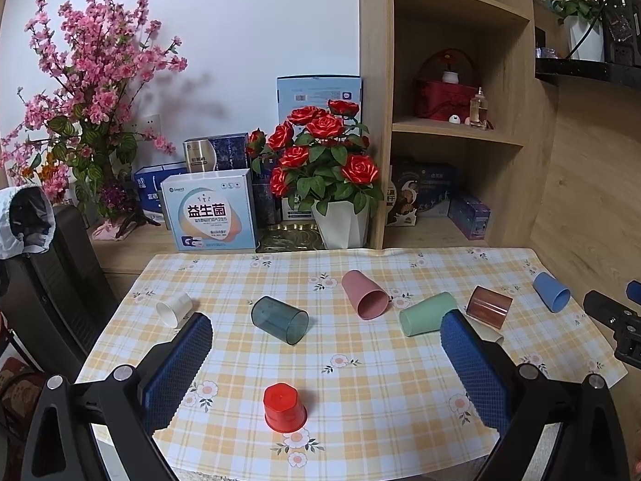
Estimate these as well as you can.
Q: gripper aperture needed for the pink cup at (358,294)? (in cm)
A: My estimate is 6.4 cm.
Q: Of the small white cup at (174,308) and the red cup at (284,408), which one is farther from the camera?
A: The small white cup is deeper.
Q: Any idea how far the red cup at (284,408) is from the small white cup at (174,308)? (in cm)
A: Roughly 32.2 cm.
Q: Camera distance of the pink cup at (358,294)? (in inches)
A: Somewhere near 21.6 in.
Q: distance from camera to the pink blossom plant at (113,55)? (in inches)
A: The pink blossom plant at (113,55) sits about 23.8 in away.
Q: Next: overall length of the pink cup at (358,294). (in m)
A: 0.114 m, roughly.
